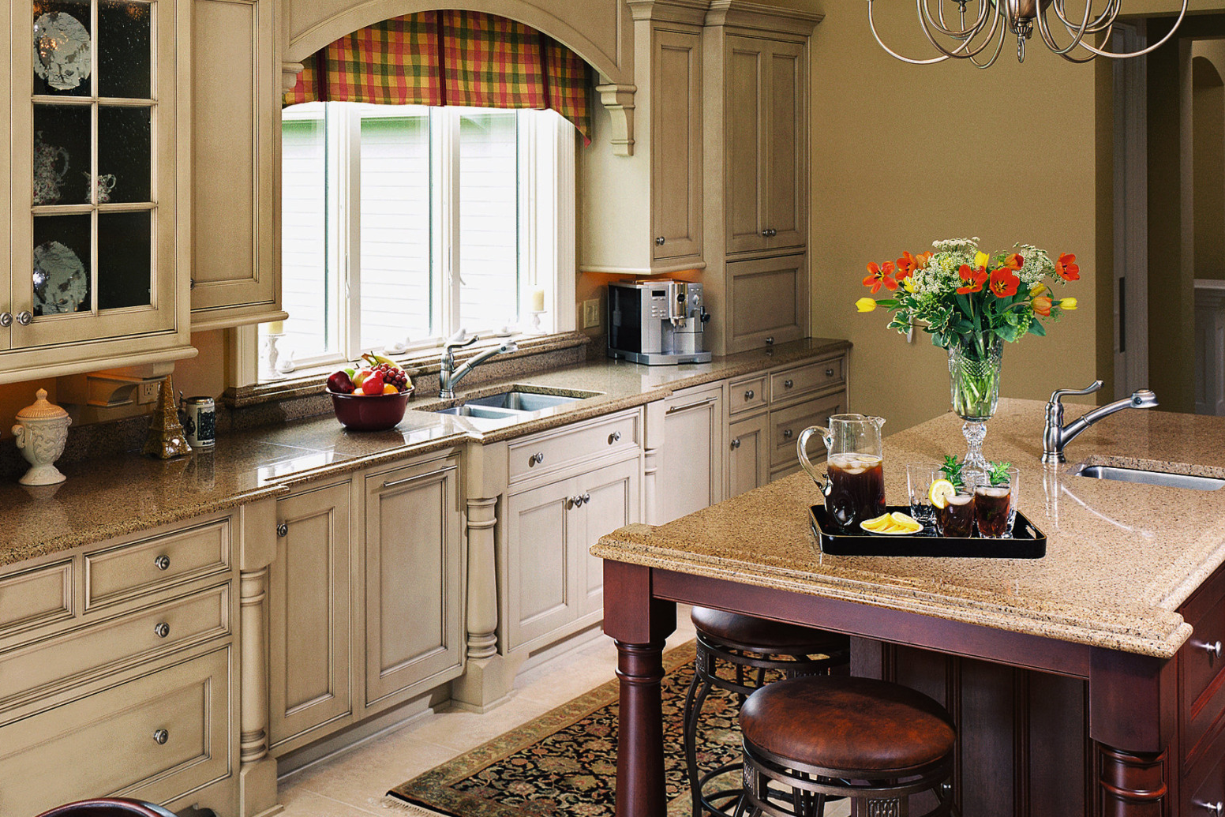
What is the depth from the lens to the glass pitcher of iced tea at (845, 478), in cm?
291.0
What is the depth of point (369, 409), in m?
4.258
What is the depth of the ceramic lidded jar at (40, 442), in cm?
351.2
